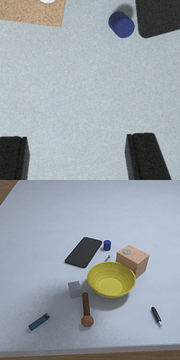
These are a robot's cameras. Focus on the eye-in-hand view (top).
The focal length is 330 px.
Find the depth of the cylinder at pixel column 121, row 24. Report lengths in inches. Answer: 15.7 in.
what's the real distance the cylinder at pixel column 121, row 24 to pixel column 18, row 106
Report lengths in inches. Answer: 7.1 in.
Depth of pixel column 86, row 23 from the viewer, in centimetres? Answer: 41.8 cm.
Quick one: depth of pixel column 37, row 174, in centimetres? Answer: 52.4 cm.
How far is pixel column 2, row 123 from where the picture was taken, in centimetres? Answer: 46.2 cm.
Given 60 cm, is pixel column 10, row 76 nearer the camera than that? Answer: Yes.
